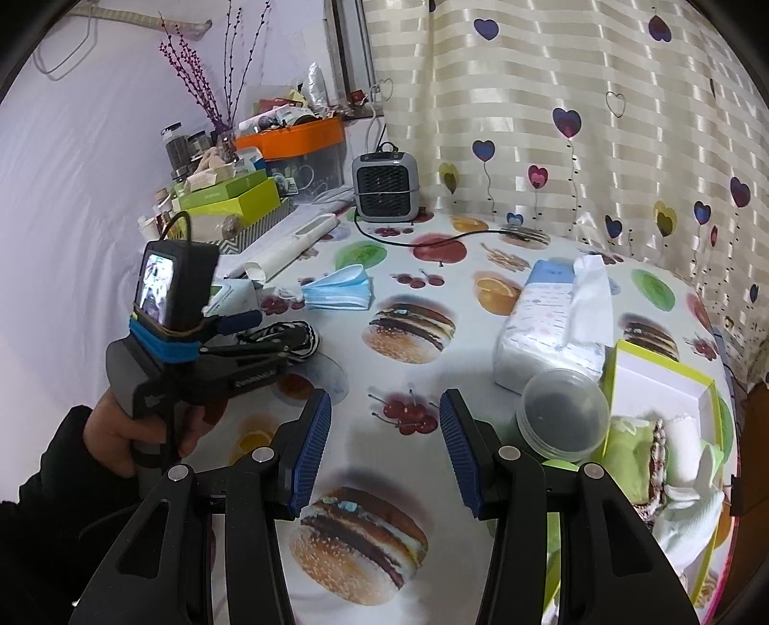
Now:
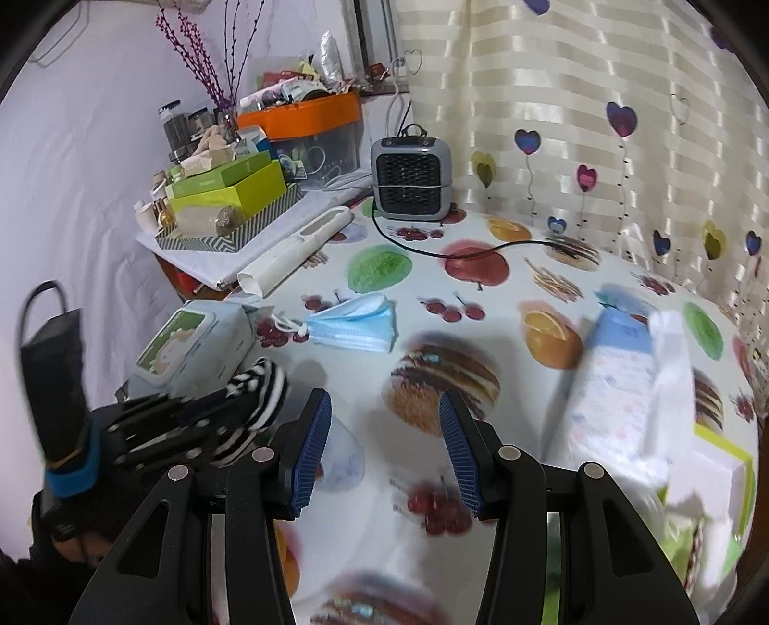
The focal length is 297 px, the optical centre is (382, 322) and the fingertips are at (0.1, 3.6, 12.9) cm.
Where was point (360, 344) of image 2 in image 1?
[344, 301]
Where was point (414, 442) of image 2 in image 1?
[387, 366]
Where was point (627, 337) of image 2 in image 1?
[552, 275]
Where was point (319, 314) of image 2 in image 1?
[312, 283]
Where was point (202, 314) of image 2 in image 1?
[219, 285]
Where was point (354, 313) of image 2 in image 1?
[340, 281]
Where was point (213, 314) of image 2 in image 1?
[228, 285]
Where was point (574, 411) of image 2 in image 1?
[508, 325]
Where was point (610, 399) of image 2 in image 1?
[535, 311]
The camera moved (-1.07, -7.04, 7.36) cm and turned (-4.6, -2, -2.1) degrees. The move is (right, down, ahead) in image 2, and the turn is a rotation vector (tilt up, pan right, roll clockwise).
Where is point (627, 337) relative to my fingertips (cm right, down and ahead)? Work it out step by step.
In image 1: (552, 275)
Lens distortion: too large to triangulate
Depth by eye ≈ 16.8 cm
Right of the camera ≈ 18.7 cm
Down from the camera ≈ 1.2 cm
From the fingertips = (right, down, depth) − fingertips = (18.7, 1.2, 16.8) − (0.1, 3.6, 12.9) = (18.6, -2.4, 3.9) cm
Between the fingers? no
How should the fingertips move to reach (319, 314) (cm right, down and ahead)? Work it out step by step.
In image 1: (312, 283)
Lens distortion: small
Without the rotation = (312, 283) rotated by (4.6, 2, 2.1) degrees = (324, 256)
Parallax in y = 256 − 314 = -58 px
Pixels from centre = 256 − 322 = -66 px
Depth = (focal length × move down − pixels from centre × move ahead) / parallax = (297 × (-7.04) − (-66) × 7.36) / (-58) = (-2090.88 − (-485.76)) / (-58) = -1605.12 / (-58) = 27.7 cm
Right of the camera ≈ -6.0 cm
Down from the camera ≈ -0.8 cm
From the fingertips = (right, down, depth) − fingertips = (-6.0, -0.8, 27.7) − (0.1, 3.6, 12.9) = (-6.1, -4.4, 14.8) cm
Between the fingers? no
